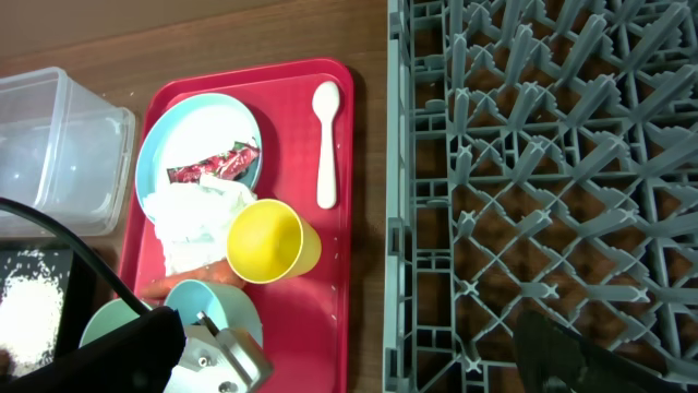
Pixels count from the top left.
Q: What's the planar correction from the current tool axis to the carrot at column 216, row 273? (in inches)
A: The alignment correction needed for the carrot at column 216, row 273 in the gripper's frame is 5.4 inches to the left and 6.3 inches down.
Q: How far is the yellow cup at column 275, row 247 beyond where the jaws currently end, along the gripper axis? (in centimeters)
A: In the pointing direction, the distance still to close between the jaws and the yellow cup at column 275, row 247 is 25.3 centimeters.
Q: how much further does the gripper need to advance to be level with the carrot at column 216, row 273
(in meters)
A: Along the tool axis, the carrot at column 216, row 273 sits beyond the tool tip by 0.233 meters.
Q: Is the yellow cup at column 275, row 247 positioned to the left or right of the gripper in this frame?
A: To reach the yellow cup at column 275, row 247, the hand has to go left.
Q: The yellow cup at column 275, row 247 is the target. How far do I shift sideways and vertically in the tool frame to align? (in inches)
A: To center the yellow cup at column 275, row 247 on the tool axis, the gripper moves 3.1 inches to the left and 5.5 inches down.
